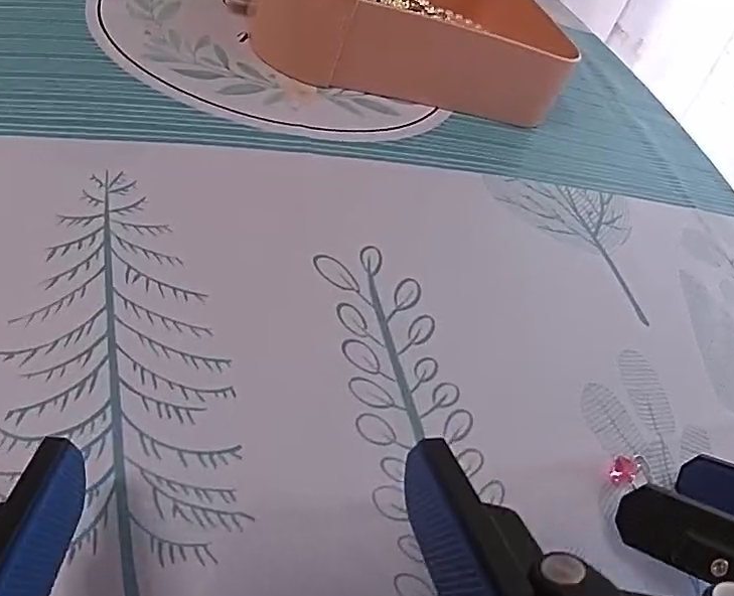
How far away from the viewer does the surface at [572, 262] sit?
It's about 258 mm away.

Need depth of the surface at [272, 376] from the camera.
Looks like 170 mm.

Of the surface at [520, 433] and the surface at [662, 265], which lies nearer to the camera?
Pretty sure it's the surface at [520, 433].

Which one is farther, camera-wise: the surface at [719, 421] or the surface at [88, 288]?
The farther one is the surface at [719, 421].

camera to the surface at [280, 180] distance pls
Looks like 222 mm.

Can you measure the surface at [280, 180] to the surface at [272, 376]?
The distance is about 83 mm.

